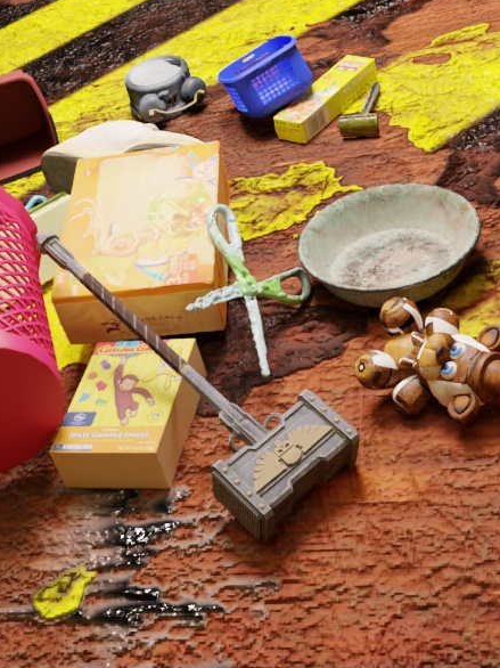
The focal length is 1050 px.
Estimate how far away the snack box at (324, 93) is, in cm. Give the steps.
Edges: (278, 138), (374, 59)
Physical size ≈ 14.0 cm
Size in the image = √((374 - 278)² + (138 - 59)²) = 124 px
Depth = focal length × physical size / size in the image = 1050 × 14.0 / 124 = 118.5 cm
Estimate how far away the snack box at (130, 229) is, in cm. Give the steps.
Edges: (129, 152), (129, 340)
Physical size ≈ 17.4 cm
Size in the image = 340 - 152 = 188 px
Depth = focal length × physical size / size in the image = 1050 × 17.4 / 188 = 97.2 cm
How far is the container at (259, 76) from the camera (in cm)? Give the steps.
Edges: (233, 102), (304, 58)
Physical size ≈ 9.5 cm
Size in the image = √((304 - 233)² + (102 - 58)²) = 84 px
Depth = focal length × physical size / size in the image = 1050 × 9.5 / 84 = 118.8 cm
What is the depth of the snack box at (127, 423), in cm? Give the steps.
Edges: (193, 338), (66, 486)
Physical size ≈ 15.6 cm
Size in the image = √((193 - 66)² + (486 - 338)²) = 195 px
Depth = focal length × physical size / size in the image = 1050 × 15.6 / 195 = 84.0 cm
